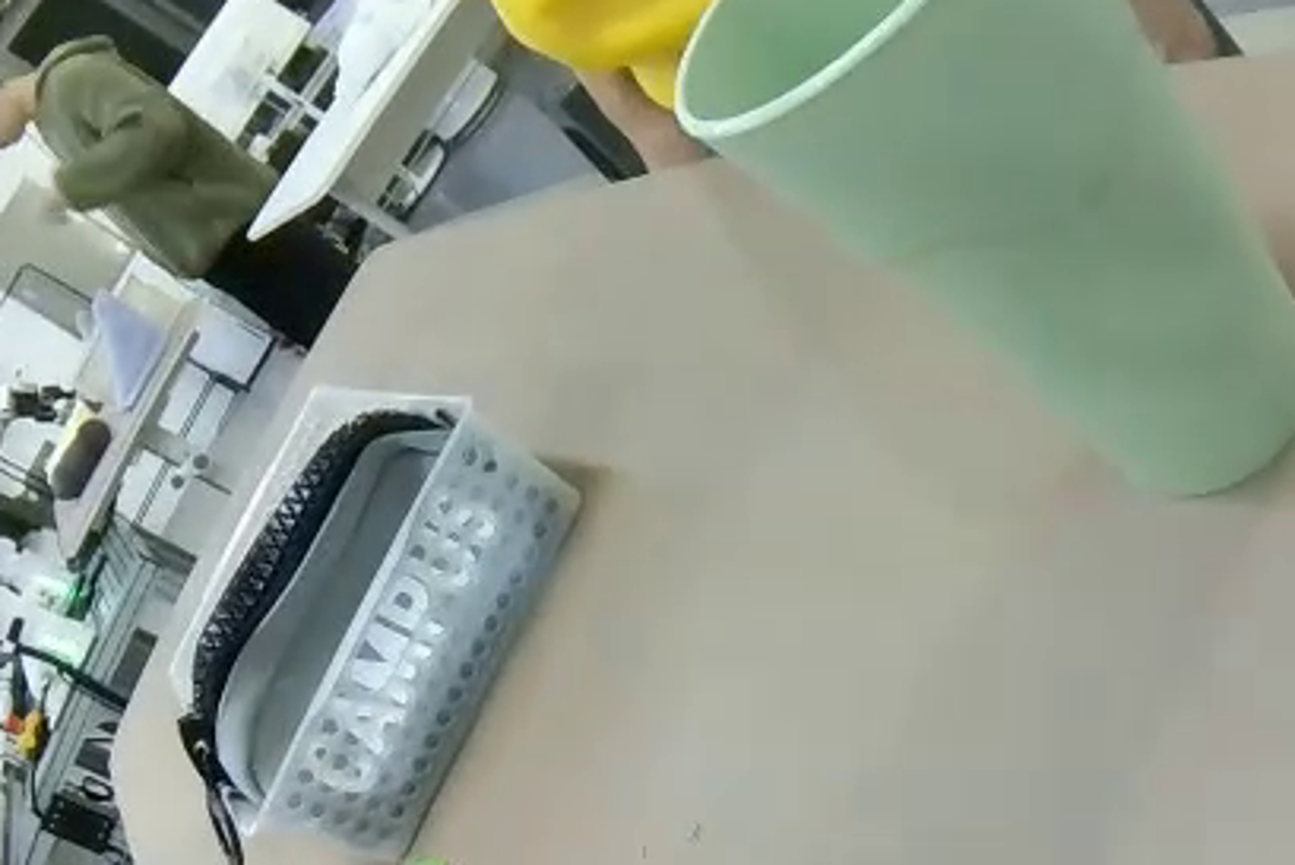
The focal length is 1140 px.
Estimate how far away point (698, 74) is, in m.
0.227
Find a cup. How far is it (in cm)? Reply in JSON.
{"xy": [922, 58], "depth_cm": 17.4}
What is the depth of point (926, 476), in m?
0.359
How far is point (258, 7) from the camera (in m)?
4.638
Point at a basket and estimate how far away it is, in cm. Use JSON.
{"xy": [470, 556], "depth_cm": 49.3}
